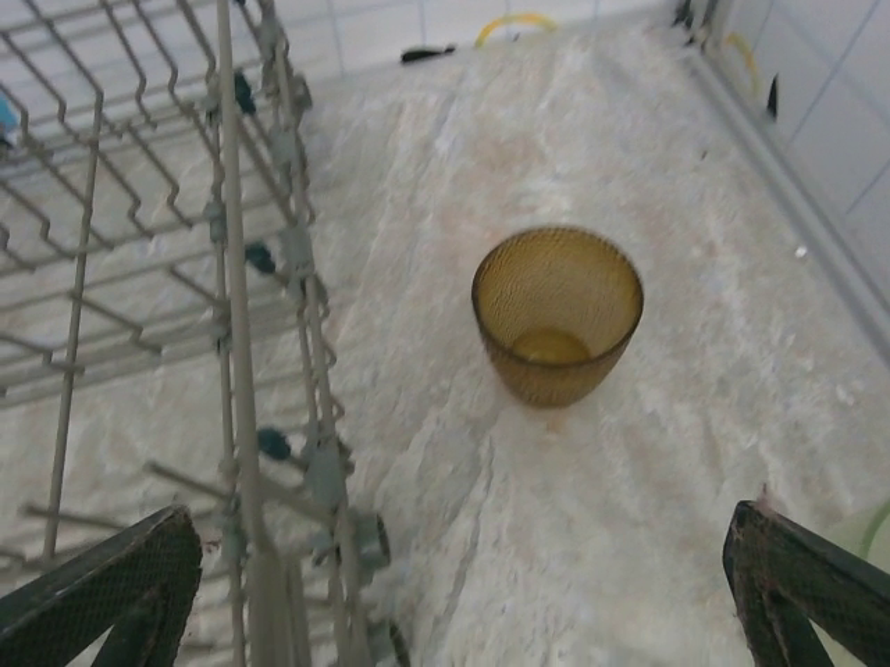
Give the distance from the end effector fingertips to the amber cup near [555, 316]. (Unit: mm) Answer: 221 mm.
